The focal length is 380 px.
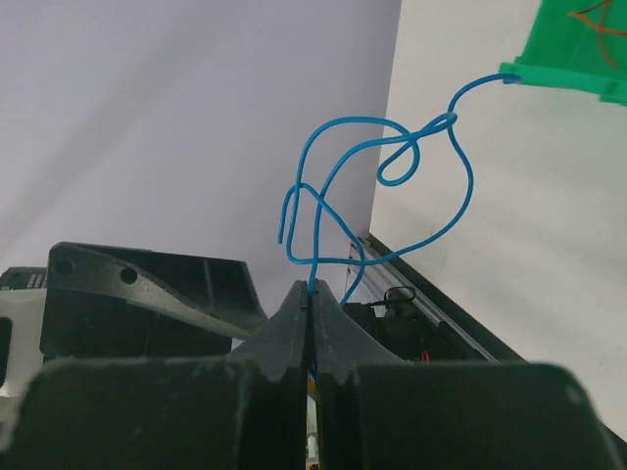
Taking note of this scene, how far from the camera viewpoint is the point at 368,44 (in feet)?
2.299

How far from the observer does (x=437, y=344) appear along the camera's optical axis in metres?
0.497

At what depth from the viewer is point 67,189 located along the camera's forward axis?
653mm

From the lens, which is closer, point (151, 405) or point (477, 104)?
point (151, 405)

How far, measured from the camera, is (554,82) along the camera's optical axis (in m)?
0.247

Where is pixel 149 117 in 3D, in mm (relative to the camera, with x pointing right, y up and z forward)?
(-283, 210, 651)

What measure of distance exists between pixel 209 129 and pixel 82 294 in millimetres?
534

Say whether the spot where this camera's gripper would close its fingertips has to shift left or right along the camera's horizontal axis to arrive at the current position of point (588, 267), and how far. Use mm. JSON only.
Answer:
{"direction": "right", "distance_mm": 224}

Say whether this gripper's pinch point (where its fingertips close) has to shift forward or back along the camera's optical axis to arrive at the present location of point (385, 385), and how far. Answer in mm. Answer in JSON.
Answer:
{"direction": "back", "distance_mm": 117}

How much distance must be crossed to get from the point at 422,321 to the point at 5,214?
700 millimetres

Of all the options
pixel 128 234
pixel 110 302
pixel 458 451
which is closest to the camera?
pixel 458 451

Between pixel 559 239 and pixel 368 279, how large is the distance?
0.426 m

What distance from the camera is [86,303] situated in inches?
8.03

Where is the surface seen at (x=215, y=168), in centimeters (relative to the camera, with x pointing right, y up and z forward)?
(-18.4, 13.2, 70.6)

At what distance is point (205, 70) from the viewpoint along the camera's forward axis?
25.54 inches

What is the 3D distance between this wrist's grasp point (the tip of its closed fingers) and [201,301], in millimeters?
65

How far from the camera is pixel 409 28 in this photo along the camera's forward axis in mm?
600

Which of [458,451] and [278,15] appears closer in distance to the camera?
[458,451]

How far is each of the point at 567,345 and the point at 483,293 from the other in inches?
4.36

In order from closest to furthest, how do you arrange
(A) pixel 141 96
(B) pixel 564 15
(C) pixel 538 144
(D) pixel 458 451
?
(D) pixel 458 451
(B) pixel 564 15
(C) pixel 538 144
(A) pixel 141 96

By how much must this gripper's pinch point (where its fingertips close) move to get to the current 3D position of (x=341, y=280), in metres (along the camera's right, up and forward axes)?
(0.061, -0.073, 0.713)

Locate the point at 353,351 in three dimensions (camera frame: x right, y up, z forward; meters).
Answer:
(0.008, -0.023, 0.079)

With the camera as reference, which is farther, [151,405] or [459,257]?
[459,257]

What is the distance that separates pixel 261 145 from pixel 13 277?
50.9 cm

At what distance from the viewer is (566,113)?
328 mm

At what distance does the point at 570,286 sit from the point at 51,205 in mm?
758

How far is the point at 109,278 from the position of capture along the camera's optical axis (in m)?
0.193
